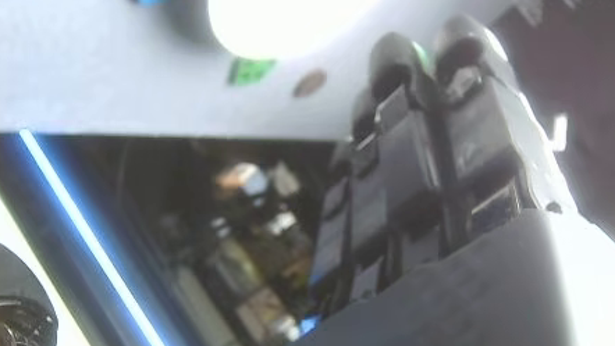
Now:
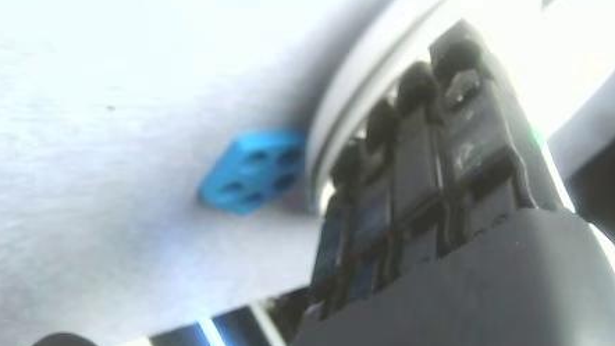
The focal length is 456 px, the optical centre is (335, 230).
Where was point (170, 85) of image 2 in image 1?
out of view
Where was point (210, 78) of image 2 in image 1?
out of view
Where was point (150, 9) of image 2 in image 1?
out of view
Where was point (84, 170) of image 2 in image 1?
out of view
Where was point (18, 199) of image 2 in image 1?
out of view
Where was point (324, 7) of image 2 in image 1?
out of view
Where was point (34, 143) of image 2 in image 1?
out of view
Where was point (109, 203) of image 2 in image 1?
out of view
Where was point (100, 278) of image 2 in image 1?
[23, 27]
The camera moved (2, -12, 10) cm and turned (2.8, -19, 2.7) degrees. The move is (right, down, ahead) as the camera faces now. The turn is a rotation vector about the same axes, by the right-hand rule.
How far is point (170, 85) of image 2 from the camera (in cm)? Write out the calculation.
In image 1: out of view, so can't triangulate
Depth ≈ 14.7 cm
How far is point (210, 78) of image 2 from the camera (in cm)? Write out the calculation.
In image 1: out of view, so can't triangulate
Depth ≈ 15.4 cm
